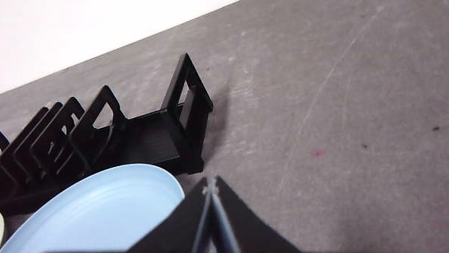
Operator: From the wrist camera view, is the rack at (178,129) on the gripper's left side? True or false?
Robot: True.
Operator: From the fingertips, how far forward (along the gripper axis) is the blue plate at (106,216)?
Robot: 0.151 m.
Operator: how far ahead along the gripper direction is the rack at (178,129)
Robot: 0.176 m.
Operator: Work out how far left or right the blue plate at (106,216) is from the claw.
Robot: Left: 0.097 m.
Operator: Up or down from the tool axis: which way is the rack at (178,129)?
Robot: Down.
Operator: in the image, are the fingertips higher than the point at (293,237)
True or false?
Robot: True.
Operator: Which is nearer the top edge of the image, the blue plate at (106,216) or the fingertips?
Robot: The fingertips.
